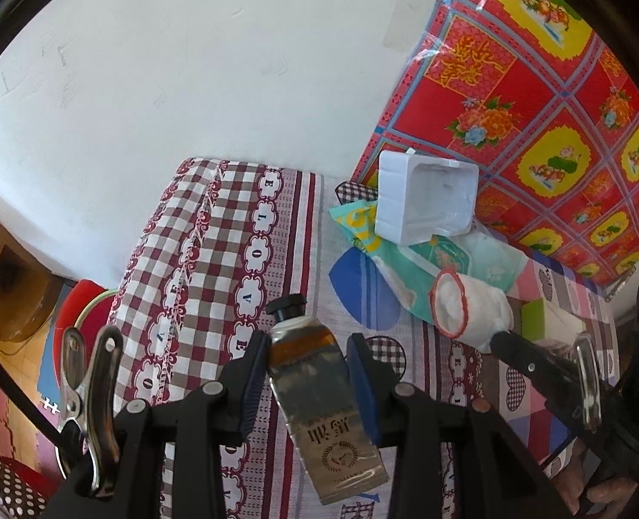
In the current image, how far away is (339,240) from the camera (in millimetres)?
246

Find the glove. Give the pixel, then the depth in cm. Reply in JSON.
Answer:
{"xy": [470, 309], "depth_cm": 14.6}

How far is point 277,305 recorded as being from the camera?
0.384 feet

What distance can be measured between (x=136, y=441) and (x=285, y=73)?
25.0 centimetres

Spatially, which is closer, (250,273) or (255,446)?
(255,446)

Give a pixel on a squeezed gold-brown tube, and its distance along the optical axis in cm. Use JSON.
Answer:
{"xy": [316, 386], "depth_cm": 9.7}

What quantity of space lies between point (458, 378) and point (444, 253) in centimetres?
12.6

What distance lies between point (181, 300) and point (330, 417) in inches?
5.91

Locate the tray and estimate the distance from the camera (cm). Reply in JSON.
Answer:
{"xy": [427, 198], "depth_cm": 22.3}

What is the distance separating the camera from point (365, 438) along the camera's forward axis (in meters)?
0.09

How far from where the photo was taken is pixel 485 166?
241 mm

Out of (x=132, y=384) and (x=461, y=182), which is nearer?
(x=132, y=384)

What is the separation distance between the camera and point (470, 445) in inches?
2.02

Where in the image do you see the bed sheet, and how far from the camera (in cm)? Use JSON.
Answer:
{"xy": [231, 258], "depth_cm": 21.2}

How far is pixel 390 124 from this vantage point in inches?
8.44

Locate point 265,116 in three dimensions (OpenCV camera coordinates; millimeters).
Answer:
(-50, -138, 221)

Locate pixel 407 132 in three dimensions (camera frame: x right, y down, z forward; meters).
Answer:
(0.084, -0.121, 0.218)

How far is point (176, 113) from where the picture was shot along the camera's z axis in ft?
0.68

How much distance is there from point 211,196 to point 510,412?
405mm

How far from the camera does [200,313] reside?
0.18 meters

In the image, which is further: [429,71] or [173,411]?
[429,71]

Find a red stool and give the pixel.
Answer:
(77,309)
